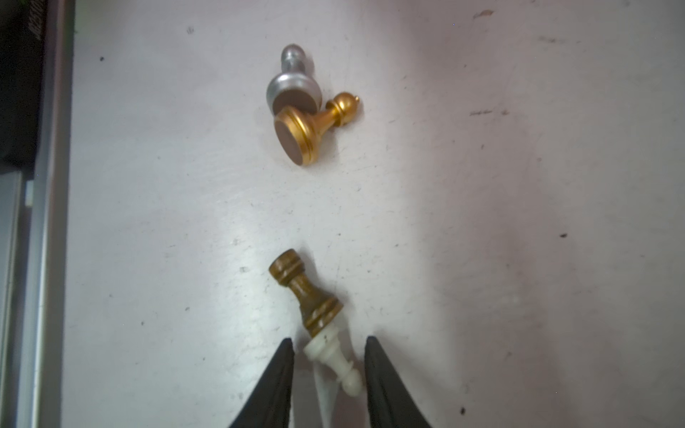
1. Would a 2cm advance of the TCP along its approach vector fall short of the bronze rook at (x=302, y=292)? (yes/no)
no
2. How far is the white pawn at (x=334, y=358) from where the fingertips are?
0.6cm
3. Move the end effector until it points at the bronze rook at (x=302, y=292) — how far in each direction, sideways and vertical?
left by 1.2cm, up by 2.0cm
